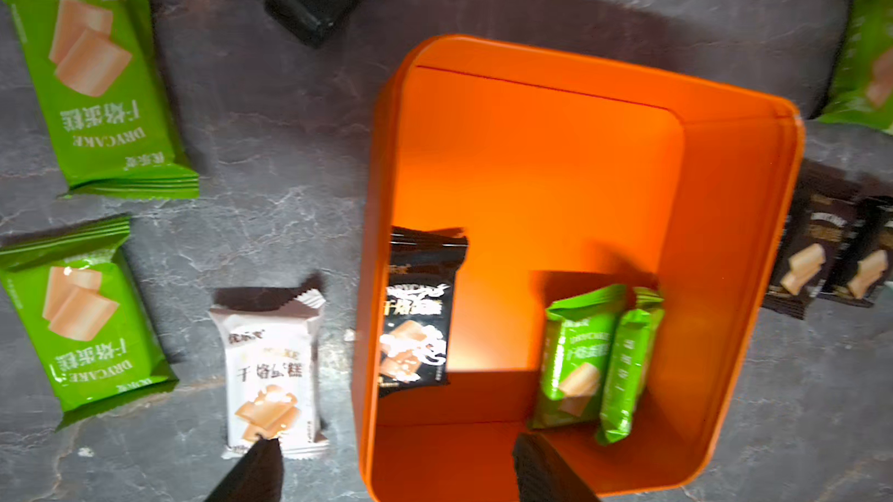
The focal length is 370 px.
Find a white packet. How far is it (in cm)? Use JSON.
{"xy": [269, 339], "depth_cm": 18.1}
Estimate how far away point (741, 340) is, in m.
0.18
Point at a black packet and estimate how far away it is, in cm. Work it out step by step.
Position in the image: (427, 257)
Opposite edges: (407, 389), (430, 233)
Size in the image = sqrt((430 - 407)^2 + (389 - 233)^2) = 158 px
Real size ≈ 7.8 cm
Distance = focal length * real size / size in the image = 370 * 7.8 / 158 = 18.3 cm
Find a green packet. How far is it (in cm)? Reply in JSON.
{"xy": [82, 23], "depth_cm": 14.0}
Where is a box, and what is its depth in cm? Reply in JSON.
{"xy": [607, 172], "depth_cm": 21.1}
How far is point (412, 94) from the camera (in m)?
0.18
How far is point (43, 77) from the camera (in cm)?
14.2
